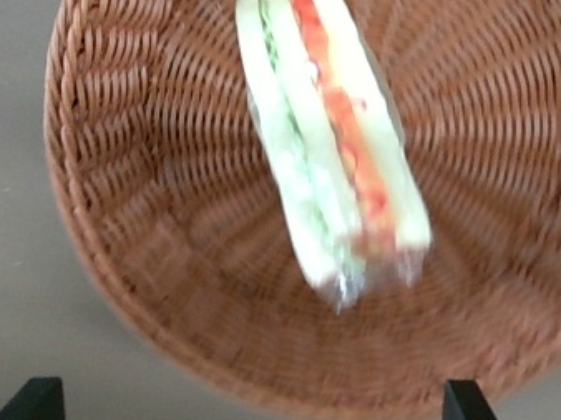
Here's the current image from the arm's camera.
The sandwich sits 4 inches from the gripper's fingertips.
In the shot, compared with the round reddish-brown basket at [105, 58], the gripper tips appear lower.
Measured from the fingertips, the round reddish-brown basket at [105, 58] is 8 inches away.
